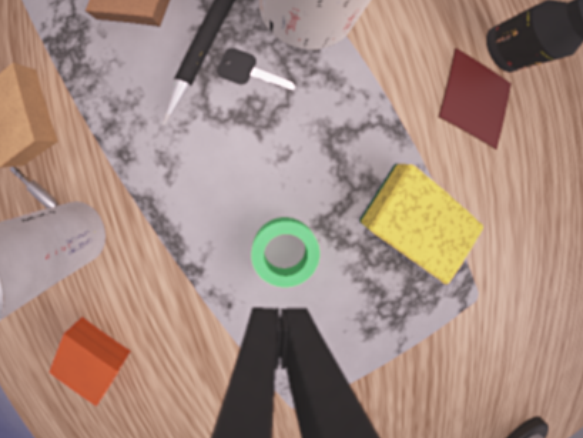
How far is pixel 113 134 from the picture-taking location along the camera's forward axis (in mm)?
225

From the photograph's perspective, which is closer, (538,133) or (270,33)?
(270,33)

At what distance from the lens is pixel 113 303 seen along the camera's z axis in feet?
0.83

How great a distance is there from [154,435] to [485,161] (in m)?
0.43

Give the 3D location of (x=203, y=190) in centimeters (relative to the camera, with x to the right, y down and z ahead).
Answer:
(-6.6, -2.2, 23.9)

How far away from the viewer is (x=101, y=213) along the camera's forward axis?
0.24 m

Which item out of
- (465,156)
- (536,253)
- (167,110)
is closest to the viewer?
(167,110)

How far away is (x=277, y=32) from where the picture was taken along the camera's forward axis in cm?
20.7

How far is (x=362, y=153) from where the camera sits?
24.4cm

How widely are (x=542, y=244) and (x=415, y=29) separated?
24.6cm

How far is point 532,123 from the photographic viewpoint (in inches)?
9.95

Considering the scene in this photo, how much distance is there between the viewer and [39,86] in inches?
8.21

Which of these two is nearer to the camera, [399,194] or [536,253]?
[399,194]

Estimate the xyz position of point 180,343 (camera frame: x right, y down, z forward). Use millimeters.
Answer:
(-96, 110, 264)

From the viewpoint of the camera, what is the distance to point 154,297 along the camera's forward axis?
0.25 metres

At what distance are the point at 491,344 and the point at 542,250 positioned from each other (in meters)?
0.11

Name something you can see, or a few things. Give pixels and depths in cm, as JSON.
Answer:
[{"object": "sponge", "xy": [422, 221], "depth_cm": 22.5}, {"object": "marker", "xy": [204, 37], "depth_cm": 20.5}, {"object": "plug", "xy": [36, 189], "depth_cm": 21.8}, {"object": "key", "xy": [244, 69], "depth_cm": 22.2}, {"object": "can", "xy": [20, 258], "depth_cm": 13.2}, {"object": "block", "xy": [87, 360], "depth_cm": 22.3}]

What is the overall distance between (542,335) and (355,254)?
0.28 meters
